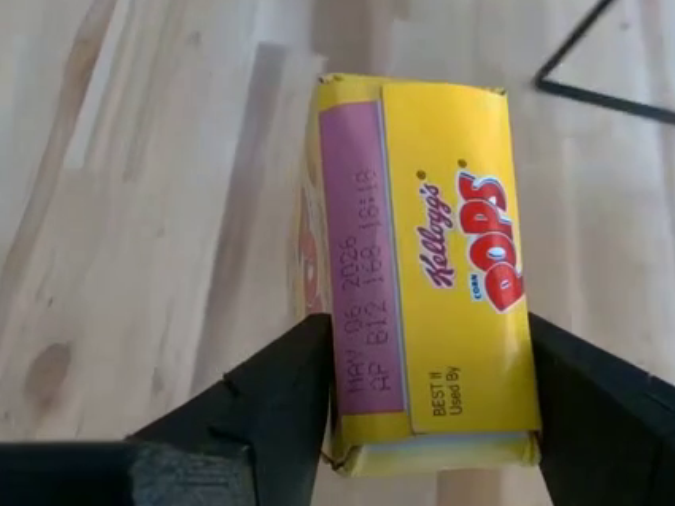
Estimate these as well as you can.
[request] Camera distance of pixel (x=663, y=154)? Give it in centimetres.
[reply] 38.1 cm
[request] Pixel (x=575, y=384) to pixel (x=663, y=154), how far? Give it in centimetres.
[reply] 39.1 cm
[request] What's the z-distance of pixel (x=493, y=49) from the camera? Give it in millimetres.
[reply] 382 mm
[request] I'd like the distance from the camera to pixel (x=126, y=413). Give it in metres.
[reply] 0.257 m
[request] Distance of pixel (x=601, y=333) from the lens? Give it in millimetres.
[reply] 320 mm
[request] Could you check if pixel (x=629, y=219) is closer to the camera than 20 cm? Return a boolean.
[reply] False
